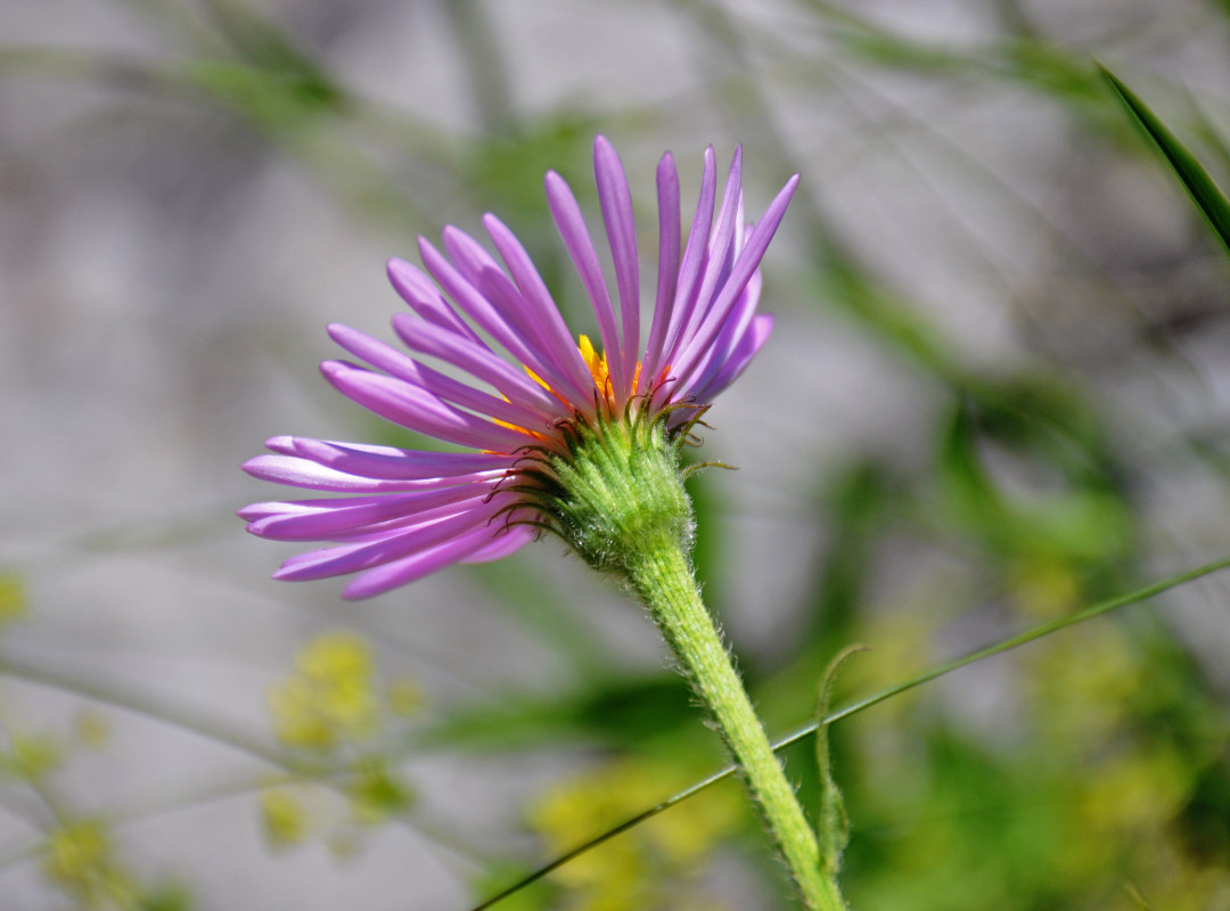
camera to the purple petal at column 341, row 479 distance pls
Maybe 6.9 cm.
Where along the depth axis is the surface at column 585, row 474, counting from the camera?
Looks like 7.0 cm.
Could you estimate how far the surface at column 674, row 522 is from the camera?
I'd say 6.8 cm.
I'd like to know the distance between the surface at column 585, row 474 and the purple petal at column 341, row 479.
Just about 1.4 cm.
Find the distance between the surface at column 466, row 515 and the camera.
Approximately 7.0 cm.
